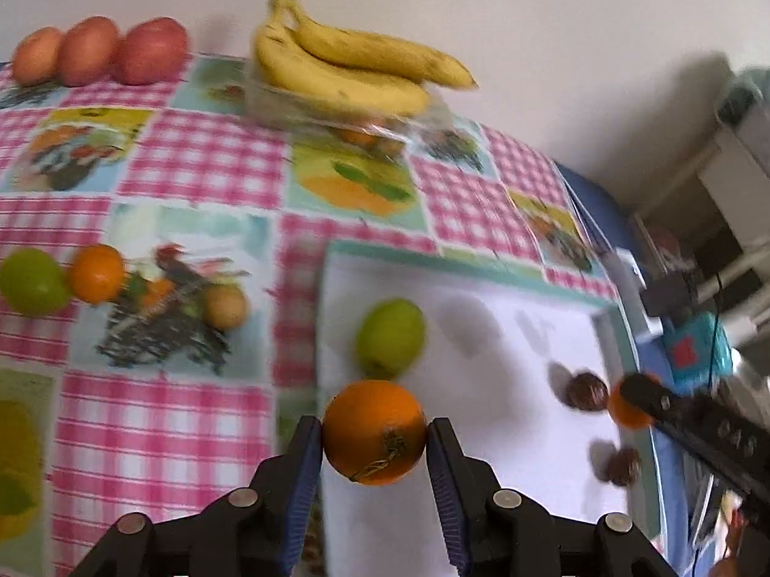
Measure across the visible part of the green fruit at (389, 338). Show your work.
True span ≈ 3.8 cm
Opposite edges: (357, 335), (425, 342)
Apparent span = √((425 − 357)² + (342 − 335)²) = 68 px
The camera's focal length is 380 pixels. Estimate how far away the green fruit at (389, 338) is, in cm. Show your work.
Depth = focal length × true span ÷ apparent span = 380 × 3.8 ÷ 68 = 21.2 cm
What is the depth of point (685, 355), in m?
0.37
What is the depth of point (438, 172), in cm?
35.4
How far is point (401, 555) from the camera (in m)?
0.18
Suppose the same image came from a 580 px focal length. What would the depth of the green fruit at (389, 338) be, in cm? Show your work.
Depth = focal length × true span ÷ apparent span = 580 × 3.8 ÷ 68 = 32.4 cm
